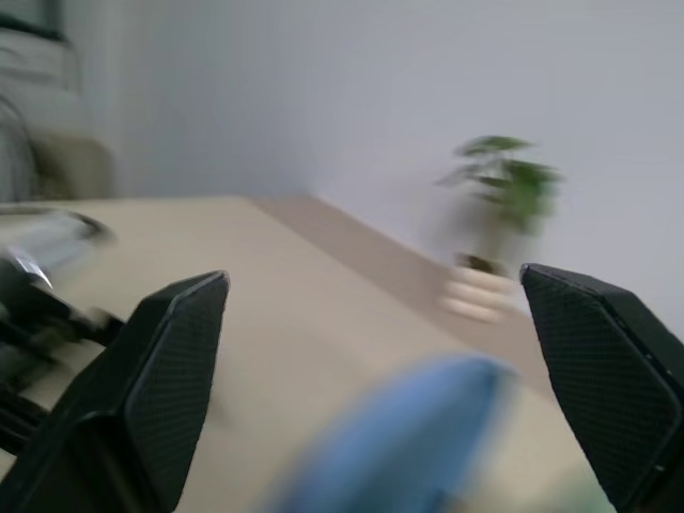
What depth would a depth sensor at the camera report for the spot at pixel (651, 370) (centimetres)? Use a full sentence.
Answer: The image puts the spot at pixel (651, 370) at a depth of 6.2 centimeters.
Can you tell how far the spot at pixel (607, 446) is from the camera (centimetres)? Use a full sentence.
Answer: The spot at pixel (607, 446) sits 7.1 centimeters from the camera.
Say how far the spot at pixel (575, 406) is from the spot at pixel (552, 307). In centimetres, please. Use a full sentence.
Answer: In the real scene, the spot at pixel (575, 406) and the spot at pixel (552, 307) are separated by 2.0 centimeters, point to point.
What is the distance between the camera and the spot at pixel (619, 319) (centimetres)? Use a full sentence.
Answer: Looking through the camera, the spot at pixel (619, 319) is about 6.9 centimeters away.
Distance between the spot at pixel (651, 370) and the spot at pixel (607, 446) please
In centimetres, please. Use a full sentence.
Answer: Taking depth into account, the spot at pixel (651, 370) and the spot at pixel (607, 446) are 1.8 centimeters apart.
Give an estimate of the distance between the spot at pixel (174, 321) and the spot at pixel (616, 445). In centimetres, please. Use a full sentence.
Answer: The straight-line distance between the spot at pixel (174, 321) and the spot at pixel (616, 445) is 7.6 centimeters.
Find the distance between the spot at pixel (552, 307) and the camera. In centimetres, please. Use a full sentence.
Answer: Measured from the camera, the spot at pixel (552, 307) is 8.9 centimeters away.
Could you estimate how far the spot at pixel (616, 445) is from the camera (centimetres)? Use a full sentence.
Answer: In camera coordinates, the spot at pixel (616, 445) has a depth of 6.9 centimeters.
